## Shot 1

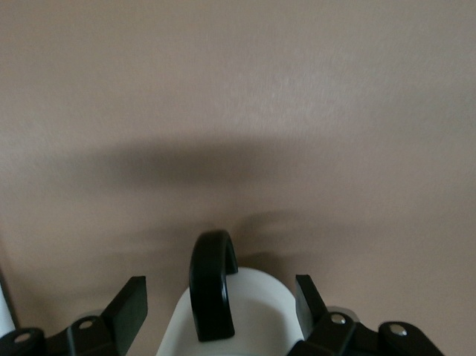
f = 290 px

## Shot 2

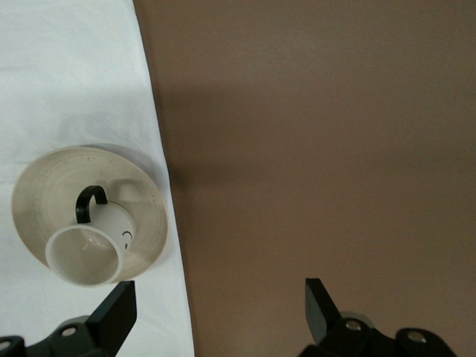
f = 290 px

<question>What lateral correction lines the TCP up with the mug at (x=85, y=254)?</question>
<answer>left by 22.6 cm</answer>
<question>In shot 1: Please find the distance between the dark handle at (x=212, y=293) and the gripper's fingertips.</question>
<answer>4.2 cm</answer>
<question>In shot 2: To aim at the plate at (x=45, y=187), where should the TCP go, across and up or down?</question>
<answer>left by 27.3 cm, up by 1.9 cm</answer>
